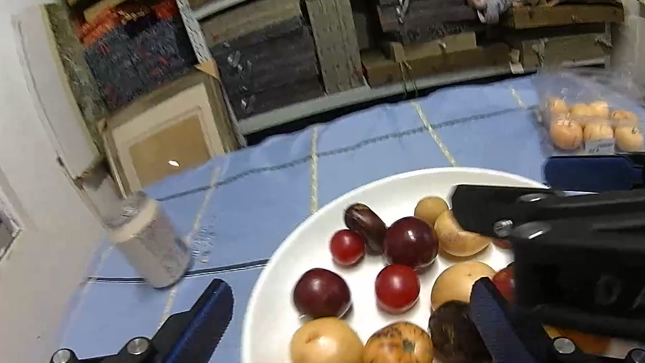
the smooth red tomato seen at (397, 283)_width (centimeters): 2.9
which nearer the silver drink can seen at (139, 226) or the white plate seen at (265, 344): white plate
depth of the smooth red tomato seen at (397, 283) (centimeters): 19.1
